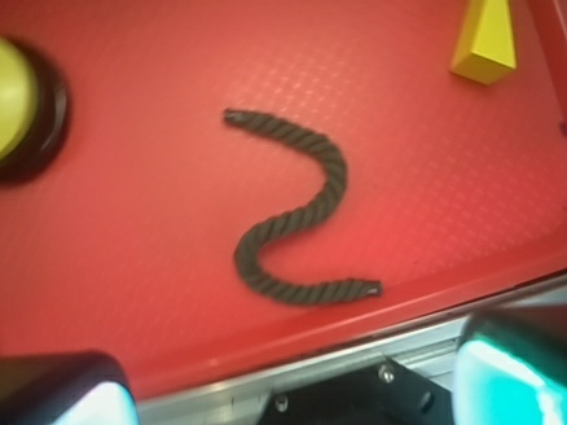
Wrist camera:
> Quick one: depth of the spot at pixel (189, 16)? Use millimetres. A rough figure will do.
255 millimeters.
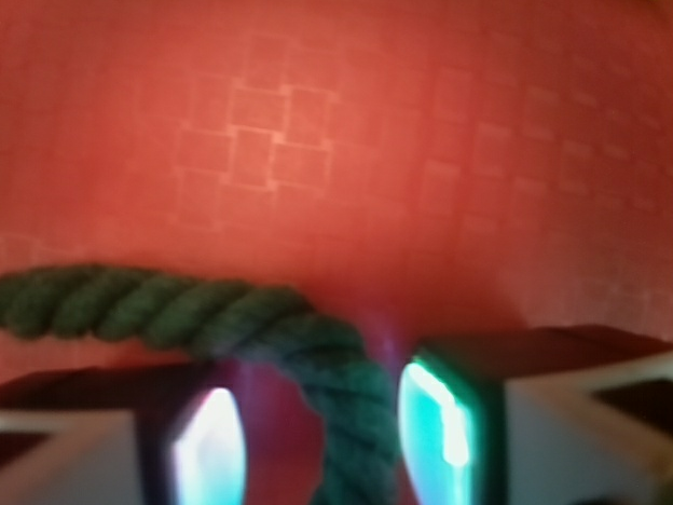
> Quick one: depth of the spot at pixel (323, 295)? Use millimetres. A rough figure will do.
63 millimeters.
